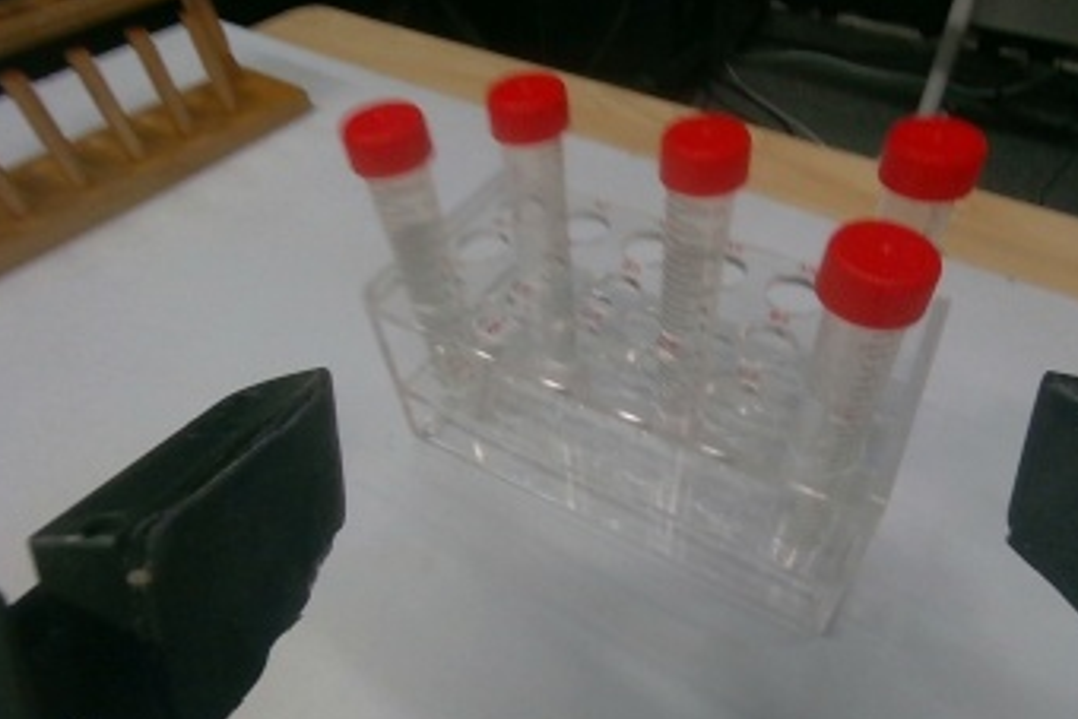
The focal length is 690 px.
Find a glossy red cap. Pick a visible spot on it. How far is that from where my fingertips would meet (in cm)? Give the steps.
Where the fingertips would meet: pixel (659, 397), depth ≈ 11.2 cm
Glossy red cap: pixel (527, 96), depth ≈ 17.1 cm
Forward = object depth - fingertip depth = 17.1 - 11.2 = 5.9 cm
Right of the fingertips ≈ -2.8 cm
Down from the fingertips ≈ -7.1 cm
Straight-line distance = √(forward² + right² + down²) = √(5.9² + (-2.8)² + (-7.1)²) = 9.6 cm
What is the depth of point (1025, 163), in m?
1.464
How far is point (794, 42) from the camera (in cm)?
190.4
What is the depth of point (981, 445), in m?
0.250
